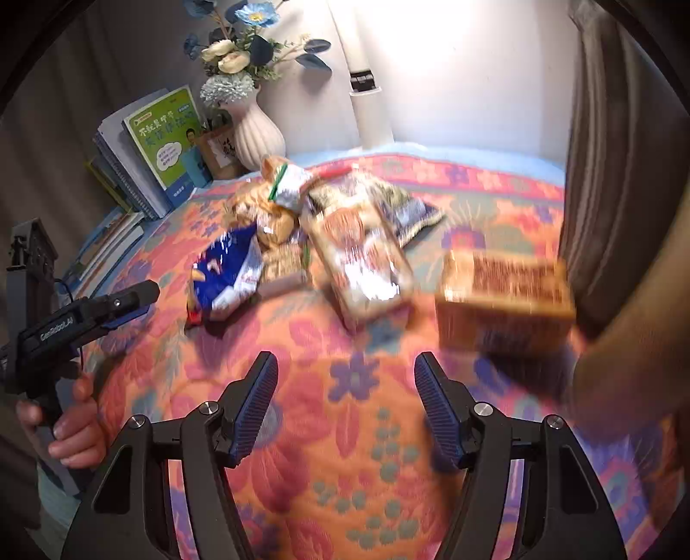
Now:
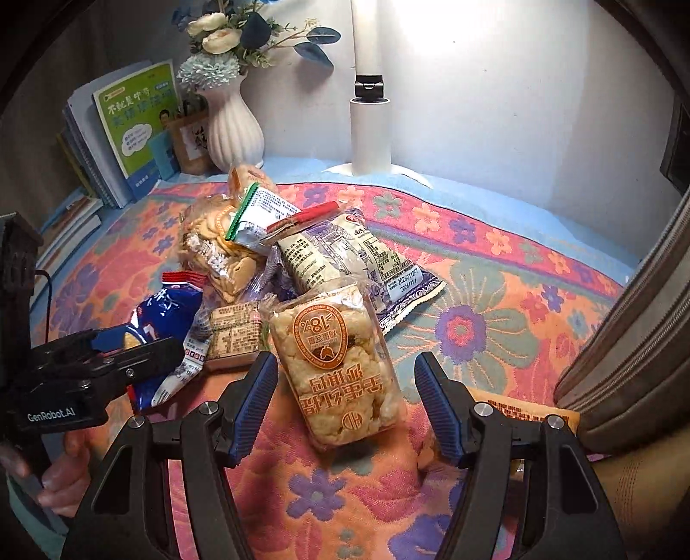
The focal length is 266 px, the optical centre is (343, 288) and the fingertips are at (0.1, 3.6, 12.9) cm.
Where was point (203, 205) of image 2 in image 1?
[244, 187]
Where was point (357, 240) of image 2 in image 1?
[368, 183]
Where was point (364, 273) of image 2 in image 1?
[376, 204]
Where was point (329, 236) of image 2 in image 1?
[347, 184]
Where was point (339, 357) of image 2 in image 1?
[360, 242]
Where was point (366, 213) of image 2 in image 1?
[375, 173]
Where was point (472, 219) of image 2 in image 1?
[464, 166]
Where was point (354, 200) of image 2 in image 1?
[365, 166]
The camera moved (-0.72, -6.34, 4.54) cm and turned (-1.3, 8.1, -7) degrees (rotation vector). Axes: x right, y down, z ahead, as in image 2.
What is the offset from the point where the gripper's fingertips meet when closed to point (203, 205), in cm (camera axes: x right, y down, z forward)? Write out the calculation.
In image 1: (244, 187)
Lens distortion: too large to triangulate
Estimated depth ≈ 21.2 cm
Right of the camera ≈ -12.9 cm
Down from the camera ≈ -7.6 cm
From the fingertips = (right, down, depth) - fingertips = (-12.9, -7.6, 21.2) - (0.1, 3.6, 12.9) = (-13.0, -11.2, 8.3) cm
Between the fingers? no
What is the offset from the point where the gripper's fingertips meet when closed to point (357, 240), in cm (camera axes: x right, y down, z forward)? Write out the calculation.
In image 1: (368, 183)
Lens distortion: too large to triangulate
Estimated depth ≈ 16.9 cm
Right of the camera = (x - centre x) * depth / focal length = (357 - 343) * 16.9 / 266 = 0.9 cm
Down from the camera = (y - centre y) * depth / focal length = (240 - 288) * 16.9 / 266 = -3.0 cm
From the fingertips = (right, down, depth) - fingertips = (0.9, -3.0, 16.9) - (0.1, 3.6, 12.9) = (0.8, -6.6, 4.0) cm
Between the fingers? no
